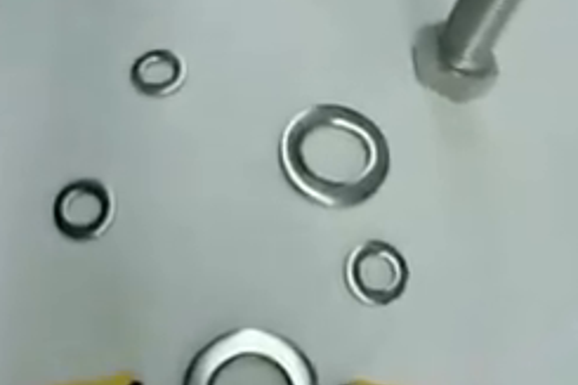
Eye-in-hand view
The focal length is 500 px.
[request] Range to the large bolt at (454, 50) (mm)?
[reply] Roughly 156 mm
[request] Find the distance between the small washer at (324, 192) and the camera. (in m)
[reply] Roughly 0.149 m
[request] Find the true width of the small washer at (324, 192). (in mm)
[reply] Roughly 35 mm
